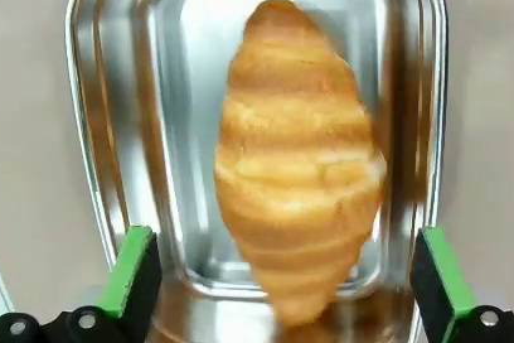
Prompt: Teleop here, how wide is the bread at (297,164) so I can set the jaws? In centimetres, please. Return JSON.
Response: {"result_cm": 6.3}

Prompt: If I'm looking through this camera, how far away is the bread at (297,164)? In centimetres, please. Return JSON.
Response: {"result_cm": 16.0}

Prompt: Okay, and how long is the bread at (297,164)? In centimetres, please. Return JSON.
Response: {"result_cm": 11.9}

